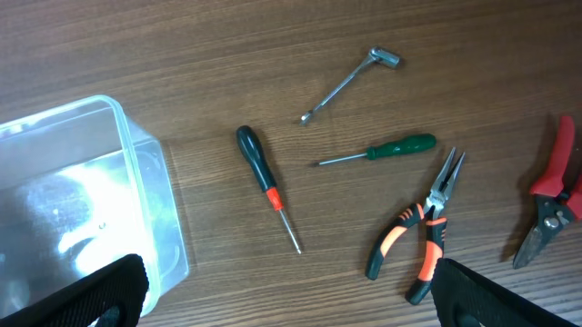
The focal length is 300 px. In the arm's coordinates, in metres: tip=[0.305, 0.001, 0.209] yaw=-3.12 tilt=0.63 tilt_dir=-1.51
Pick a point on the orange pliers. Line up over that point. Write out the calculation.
Orange pliers: at (416, 213)
Where the gripper would land: (295, 238)
Error right in the picture ~ 0.123 m
Error up in the picture ~ 0.026 m
Picture right, in the arm's axes = (cos(yaw), sin(yaw)) = (cos(-3.12), sin(-3.12)) = (-1.000, -0.022)
Picture up, in the arm's axes = (-sin(yaw), cos(yaw)) = (0.022, -1.000)
Move = error right * picture right + error up * picture up = 0.123 * (-1.000, -0.022) + 0.026 * (0.022, -1.000) = (-0.122, -0.029) m
New position = tip + move = (0.305, 0.001) + (-0.122, -0.029) = (0.183, -0.028) m
Distance to move = sqrt((-0.122)**2 + (-0.029)**2) = 0.125 m
Lined up before the move (within 0.02 m)? 0.125 >= 0.02, so no
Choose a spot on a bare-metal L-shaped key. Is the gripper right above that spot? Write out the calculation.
Bare-metal L-shaped key: at (378, 55)
Where the gripper would land: (295, 238)
Error right in the picture ~ 0.095 m
Error up in the picture ~ 0.204 m
Picture right, in the arm's axes = (cos(yaw), sin(yaw)) = (cos(-3.12), sin(-3.12)) = (-1.000, -0.022)
Picture up, in the arm's axes = (-sin(yaw), cos(yaw)) = (0.022, -1.000)
Move = error right * picture right + error up * picture up = 0.095 * (-1.000, -0.022) + 0.204 * (0.022, -1.000) = (-0.091, -0.206) m
New position = tip + move = (0.305, 0.001) + (-0.091, -0.206) = (0.214, -0.205) m
Distance to move = sqrt((-0.091)**2 + (-0.206)**2) = 0.225 m
Lined up (within 0.02 m)? 0.225 >= 0.02, so no
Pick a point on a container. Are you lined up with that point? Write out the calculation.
Container: at (87, 204)
Where the gripper would land: (295, 238)
Error right in the picture ~ -0.235 m
Error up in the picture ~ 0.033 m
Picture right, in the arm's axes = (cos(yaw), sin(yaw)) = (cos(-3.12), sin(-3.12)) = (-1.000, -0.022)
Picture up, in the arm's axes = (-sin(yaw), cos(yaw)) = (0.022, -1.000)
Move = error right * picture right + error up * picture up = -0.235 * (-1.000, -0.022) + 0.033 * (0.022, -1.000) = (0.236, -0.028) m
New position = tip + move = (0.305, 0.001) + (0.236, -0.028) = (0.541, -0.027) m
Distance to move = sqrt(0.236**2 + (-0.028)**2) = 0.238 m
Lined up (within 0.02 m)? 0.238 >= 0.02, so no
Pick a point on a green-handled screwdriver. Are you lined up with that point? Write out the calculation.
Green-handled screwdriver: at (415, 143)
Where the gripper would land: (295, 238)
Error right in the picture ~ 0.125 m
Error up in the picture ~ 0.098 m
Picture right, in the arm's axes = (cos(yaw), sin(yaw)) = (cos(-3.12), sin(-3.12)) = (-1.000, -0.022)
Picture up, in the arm's axes = (-sin(yaw), cos(yaw)) = (0.022, -1.000)
Move = error right * picture right + error up * picture up = 0.125 * (-1.000, -0.022) + 0.098 * (0.022, -1.000) = (-0.123, -0.101) m
New position = tip + move = (0.305, 0.001) + (-0.123, -0.101) = (0.182, -0.100) m
Distance to move = sqrt((-0.123)**2 + (-0.101)**2) = 0.159 m
Lined up (within 0.02 m)? 0.159 >= 0.02, so no
